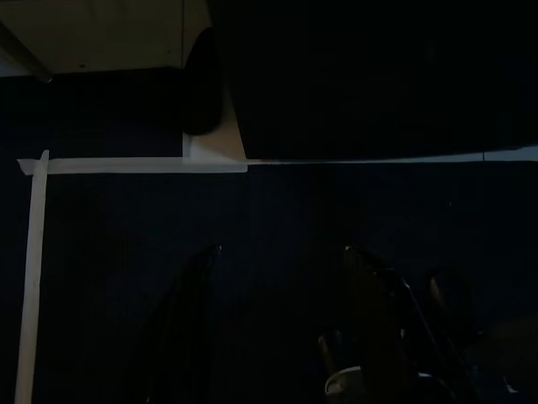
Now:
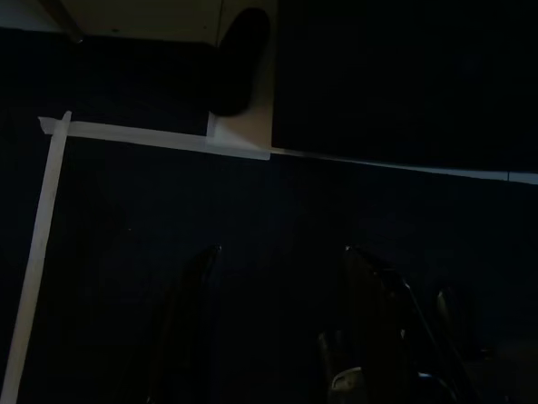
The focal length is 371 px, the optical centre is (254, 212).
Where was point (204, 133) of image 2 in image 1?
[180, 154]
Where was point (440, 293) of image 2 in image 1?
[433, 280]
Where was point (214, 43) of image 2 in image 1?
[179, 65]
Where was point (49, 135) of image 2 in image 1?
[30, 176]
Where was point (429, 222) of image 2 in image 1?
[412, 212]
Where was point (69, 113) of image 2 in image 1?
[47, 151]
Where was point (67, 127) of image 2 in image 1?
[46, 166]
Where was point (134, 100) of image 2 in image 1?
[108, 130]
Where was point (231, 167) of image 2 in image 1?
[211, 183]
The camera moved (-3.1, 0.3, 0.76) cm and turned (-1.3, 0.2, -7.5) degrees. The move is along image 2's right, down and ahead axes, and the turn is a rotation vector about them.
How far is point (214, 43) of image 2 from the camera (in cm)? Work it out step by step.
Same point in image 1: (179, 65)
Lens distortion: small
Without the rotation = (179, 65) rotated by (1.3, -0.2, 7.5) degrees = (198, 46)
Parallax in x = 198 - 214 = -16 px
Pixels from centre = 198 - 254 = -56 px
Depth = (focal length * move right - pixels from centre * move ahead) / parallax = (371 * (-3.1) - (-56) * 0.76) / (-16) = (-1150.1 - (-42.56)) / (-16) = -1107.54 / (-16) = 69.2 cm
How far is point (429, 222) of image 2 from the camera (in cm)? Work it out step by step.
Same point in image 1: (412, 212)
Lens distortion: small
Without the rotation = (412, 212) rotated by (1.3, -0.2, 7.5) degrees = (410, 224)
Parallax in x = 410 - 429 = -19 px
Pixels from centre = 410 - 254 = 156 px
Depth = (focal length * move right - pixels from centre * move ahead) / parallax = (371 * (-3.1) - 156 * 0.76) / (-19) = (-1150.1 - 118.56) / (-19) = -1268.66 / (-19) = 66.8 cm
